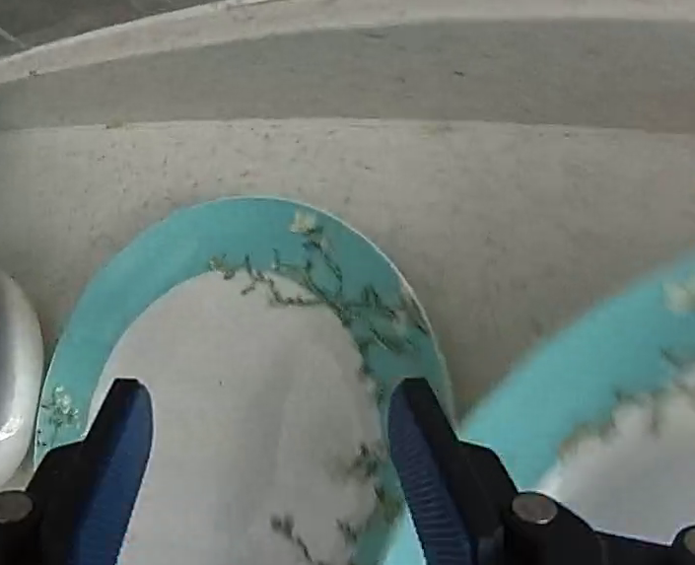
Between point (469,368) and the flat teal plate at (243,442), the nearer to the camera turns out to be point (469,368).
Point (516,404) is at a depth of 0.139 meters.
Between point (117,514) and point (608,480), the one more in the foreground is point (117,514).
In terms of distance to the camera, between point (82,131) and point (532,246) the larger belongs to point (82,131).
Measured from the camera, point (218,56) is 0.196 meters away.
